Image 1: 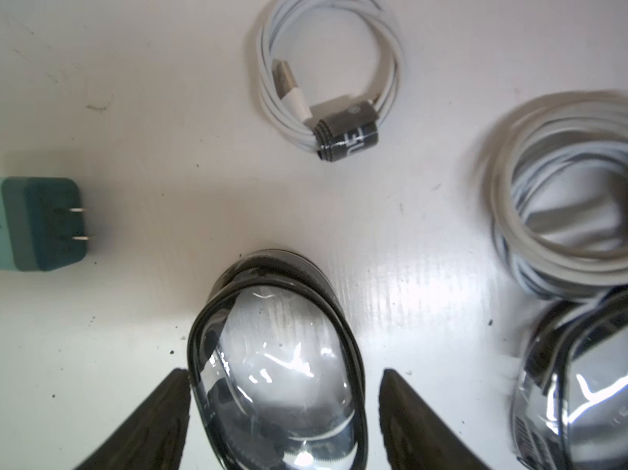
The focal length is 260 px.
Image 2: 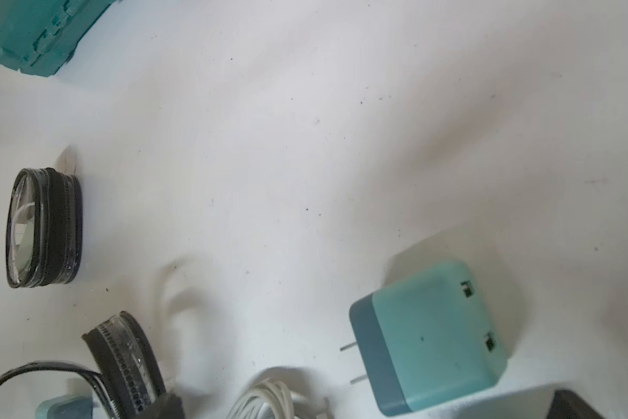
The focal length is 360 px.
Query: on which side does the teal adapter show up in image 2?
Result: Right.
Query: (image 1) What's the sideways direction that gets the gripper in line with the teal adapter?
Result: Left.
